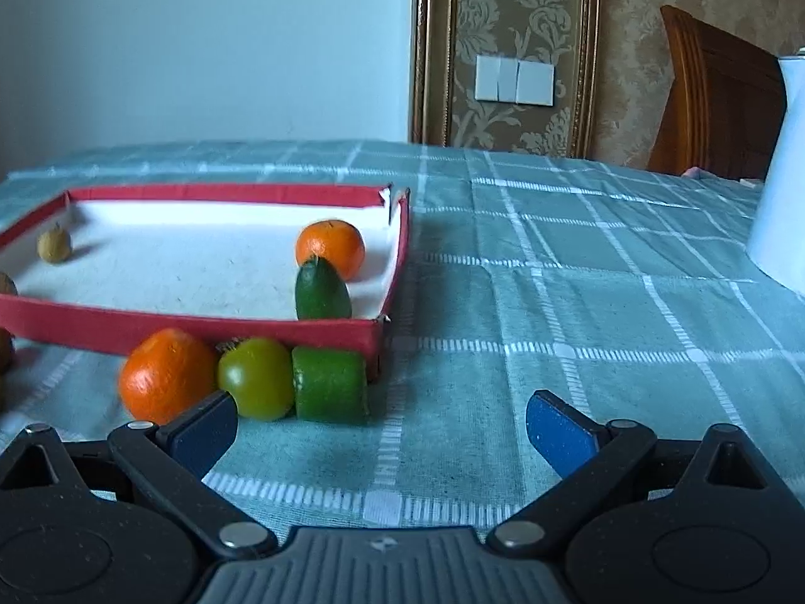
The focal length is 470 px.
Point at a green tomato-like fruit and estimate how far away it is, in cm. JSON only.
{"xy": [256, 370], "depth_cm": 18.4}
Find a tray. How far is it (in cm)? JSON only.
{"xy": [200, 260], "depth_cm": 32.4}
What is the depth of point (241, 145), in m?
0.669
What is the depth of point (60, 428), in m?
0.174
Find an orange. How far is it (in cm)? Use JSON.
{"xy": [168, 374], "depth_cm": 17.2}
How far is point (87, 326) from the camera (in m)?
0.214
